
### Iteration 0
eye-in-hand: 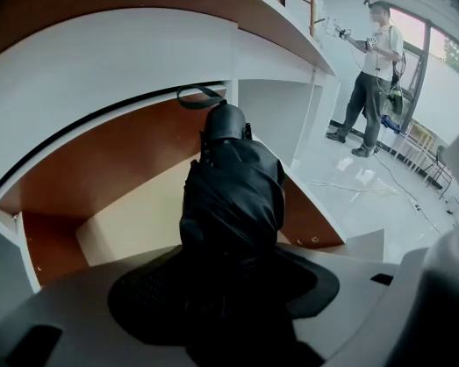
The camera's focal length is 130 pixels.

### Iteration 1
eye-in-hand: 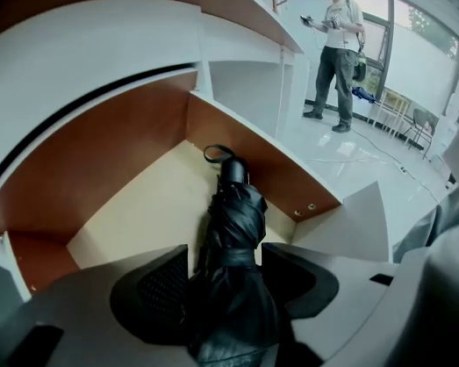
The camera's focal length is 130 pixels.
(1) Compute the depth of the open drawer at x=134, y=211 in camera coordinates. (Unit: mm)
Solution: Around 153 mm.
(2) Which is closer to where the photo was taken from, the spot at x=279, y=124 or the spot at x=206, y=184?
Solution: The spot at x=206, y=184.
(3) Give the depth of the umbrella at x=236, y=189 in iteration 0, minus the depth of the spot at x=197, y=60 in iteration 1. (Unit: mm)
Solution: -44 mm.
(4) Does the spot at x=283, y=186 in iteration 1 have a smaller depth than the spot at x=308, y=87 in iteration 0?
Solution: Yes.
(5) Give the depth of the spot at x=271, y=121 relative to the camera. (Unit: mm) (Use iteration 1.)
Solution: Around 651 mm.
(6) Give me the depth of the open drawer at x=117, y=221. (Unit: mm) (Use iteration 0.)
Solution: Around 147 mm.
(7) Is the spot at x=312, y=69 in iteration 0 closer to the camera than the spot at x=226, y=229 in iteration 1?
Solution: No.
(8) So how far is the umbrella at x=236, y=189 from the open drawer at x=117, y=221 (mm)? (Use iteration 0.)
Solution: Around 180 mm.
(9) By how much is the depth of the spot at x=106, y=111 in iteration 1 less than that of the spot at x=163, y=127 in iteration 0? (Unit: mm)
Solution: 54 mm.
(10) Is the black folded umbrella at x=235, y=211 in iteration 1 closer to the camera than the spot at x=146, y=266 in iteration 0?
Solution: No.
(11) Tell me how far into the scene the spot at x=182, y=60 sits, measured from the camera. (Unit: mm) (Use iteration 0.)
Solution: Around 88 mm.
